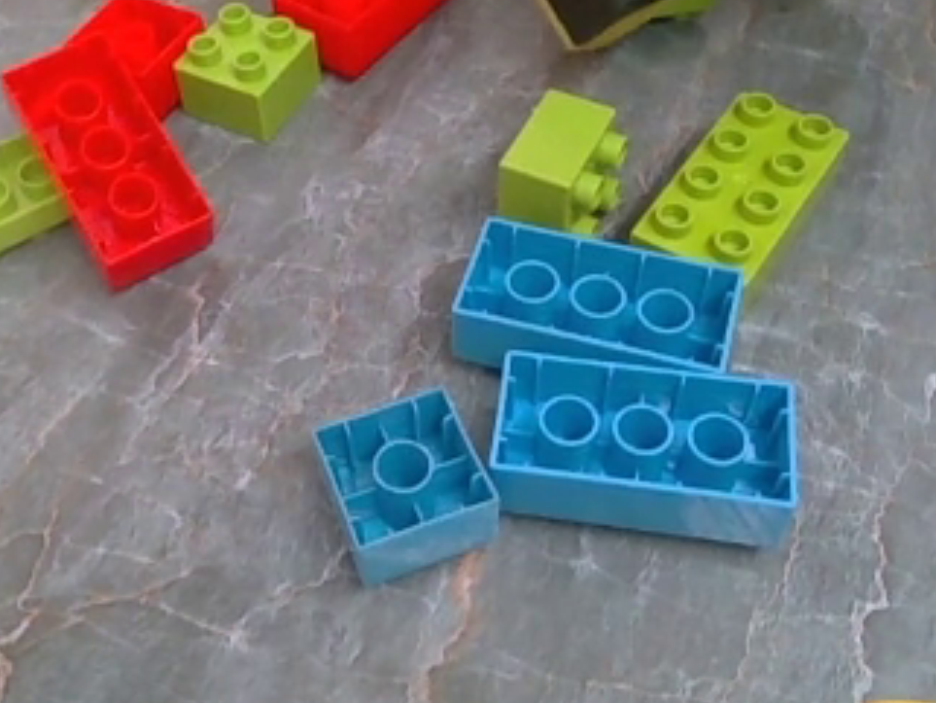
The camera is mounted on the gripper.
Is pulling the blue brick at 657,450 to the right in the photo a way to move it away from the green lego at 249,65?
Yes.

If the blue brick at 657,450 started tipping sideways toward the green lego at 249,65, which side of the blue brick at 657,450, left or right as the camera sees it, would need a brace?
Left.

